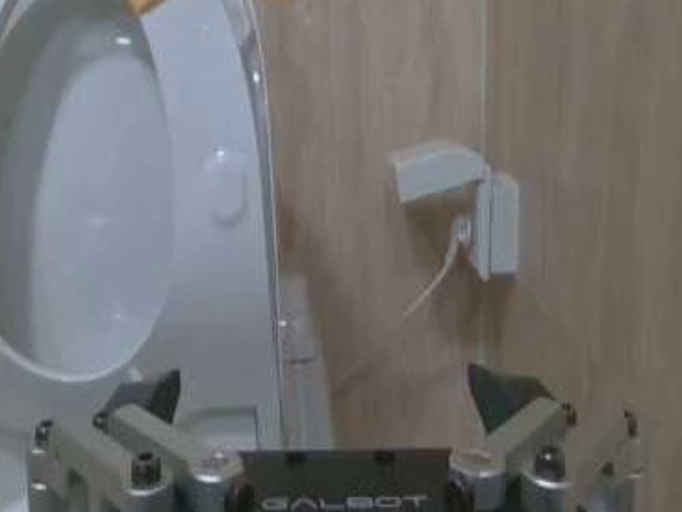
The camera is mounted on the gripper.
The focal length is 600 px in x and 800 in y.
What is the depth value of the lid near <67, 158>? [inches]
23.3
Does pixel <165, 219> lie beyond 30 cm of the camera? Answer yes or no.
Yes.
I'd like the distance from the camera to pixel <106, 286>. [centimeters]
60.3
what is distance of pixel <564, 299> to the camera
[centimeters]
66.1
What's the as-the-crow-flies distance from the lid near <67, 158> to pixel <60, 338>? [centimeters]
13.9
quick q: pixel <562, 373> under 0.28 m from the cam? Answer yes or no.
No.
